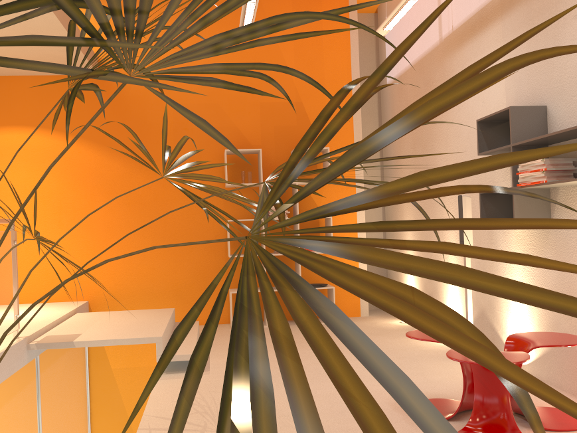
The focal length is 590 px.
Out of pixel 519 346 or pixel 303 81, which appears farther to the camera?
pixel 303 81

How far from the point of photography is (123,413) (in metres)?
6.71

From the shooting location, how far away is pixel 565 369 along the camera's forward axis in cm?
378

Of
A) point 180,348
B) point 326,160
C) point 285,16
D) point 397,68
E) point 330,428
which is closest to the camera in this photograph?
point 285,16

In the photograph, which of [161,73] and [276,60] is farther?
[276,60]

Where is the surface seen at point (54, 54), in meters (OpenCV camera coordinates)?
(-2.38, -1.64, 5.94)

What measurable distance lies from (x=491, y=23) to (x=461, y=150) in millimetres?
1094

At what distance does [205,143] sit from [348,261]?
2.21 meters

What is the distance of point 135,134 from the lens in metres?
2.52

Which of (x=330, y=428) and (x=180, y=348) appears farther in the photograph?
(x=180, y=348)

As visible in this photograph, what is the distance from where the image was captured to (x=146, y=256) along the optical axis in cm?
679

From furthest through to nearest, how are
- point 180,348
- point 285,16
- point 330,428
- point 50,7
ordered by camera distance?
point 180,348 > point 330,428 > point 50,7 > point 285,16

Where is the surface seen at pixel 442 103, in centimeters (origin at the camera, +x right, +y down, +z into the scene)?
(22, -16, 83)

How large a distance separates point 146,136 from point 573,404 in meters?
6.66

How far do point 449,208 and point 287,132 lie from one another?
235 cm

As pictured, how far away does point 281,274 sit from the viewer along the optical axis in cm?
82

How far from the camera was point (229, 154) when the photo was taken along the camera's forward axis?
22.5ft

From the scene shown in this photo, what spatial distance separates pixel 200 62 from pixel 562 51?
6485mm

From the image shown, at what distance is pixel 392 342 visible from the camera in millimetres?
5523

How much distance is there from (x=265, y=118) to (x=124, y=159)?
1.71 meters

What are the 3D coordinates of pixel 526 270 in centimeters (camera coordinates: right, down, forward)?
(168, 38, 421)

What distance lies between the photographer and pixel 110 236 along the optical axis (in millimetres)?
6741

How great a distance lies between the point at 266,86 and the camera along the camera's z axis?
23.0 feet
